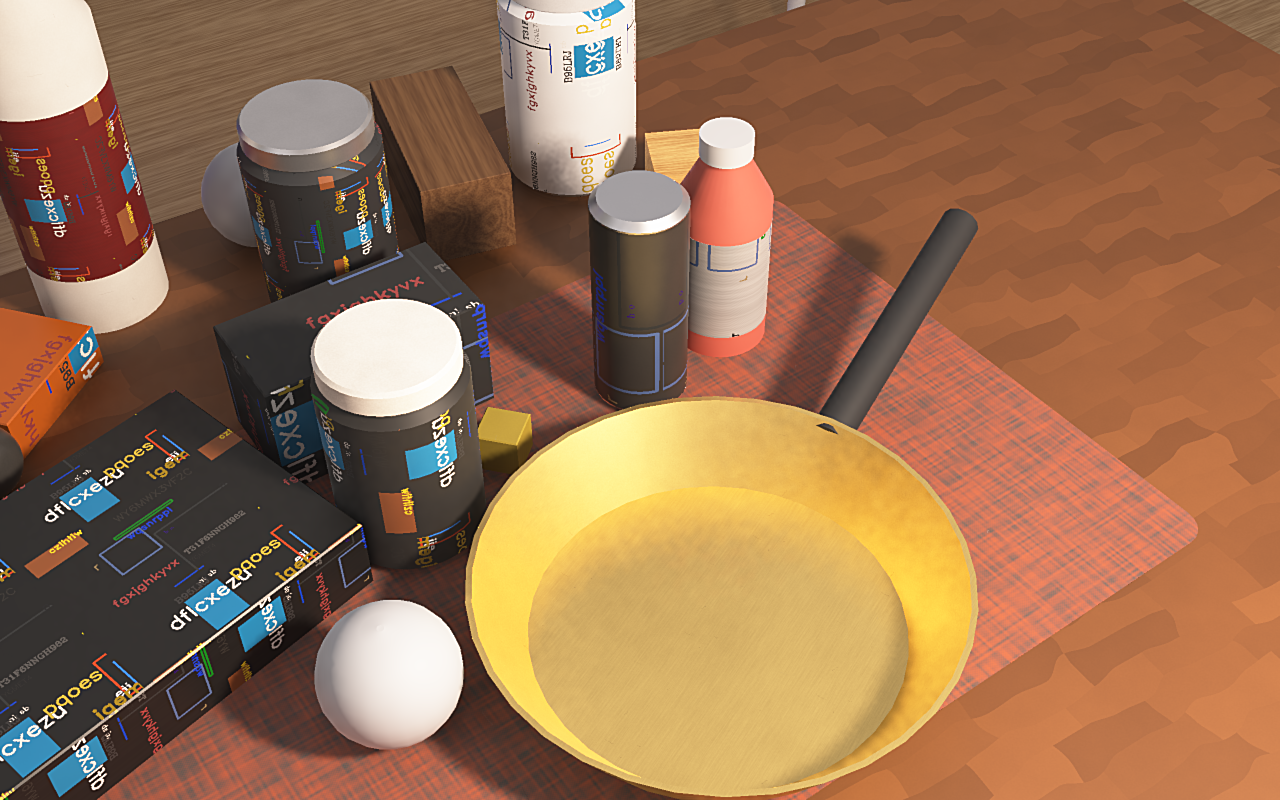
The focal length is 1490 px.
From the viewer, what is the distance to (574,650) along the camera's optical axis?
72.2cm

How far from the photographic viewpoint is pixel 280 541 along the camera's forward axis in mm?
721

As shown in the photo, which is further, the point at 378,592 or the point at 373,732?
the point at 378,592

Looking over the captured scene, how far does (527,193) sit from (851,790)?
1.589ft

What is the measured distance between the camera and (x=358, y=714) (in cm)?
64.7

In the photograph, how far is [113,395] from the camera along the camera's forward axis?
33.82 inches

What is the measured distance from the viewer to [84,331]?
855 millimetres

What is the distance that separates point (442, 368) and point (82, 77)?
0.282 m

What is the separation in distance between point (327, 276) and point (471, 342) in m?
0.107

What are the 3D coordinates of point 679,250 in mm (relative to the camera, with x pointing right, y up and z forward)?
(20, 77, 773)

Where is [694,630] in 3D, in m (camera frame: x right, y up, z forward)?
(0.027, -0.113, 0.730)

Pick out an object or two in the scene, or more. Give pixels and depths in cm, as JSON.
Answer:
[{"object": "can", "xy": [639, 287], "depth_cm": 77.8}, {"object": "pan", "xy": [731, 581], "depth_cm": 75.2}]

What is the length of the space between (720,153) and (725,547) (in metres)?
0.209

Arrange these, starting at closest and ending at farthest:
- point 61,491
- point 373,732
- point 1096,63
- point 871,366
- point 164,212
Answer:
point 373,732
point 61,491
point 871,366
point 1096,63
point 164,212

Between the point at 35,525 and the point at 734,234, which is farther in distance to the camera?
the point at 734,234

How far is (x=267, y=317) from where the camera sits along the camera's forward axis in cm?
79.8

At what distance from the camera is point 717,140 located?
2.620 ft

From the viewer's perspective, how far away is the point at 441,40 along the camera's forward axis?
2.935 metres
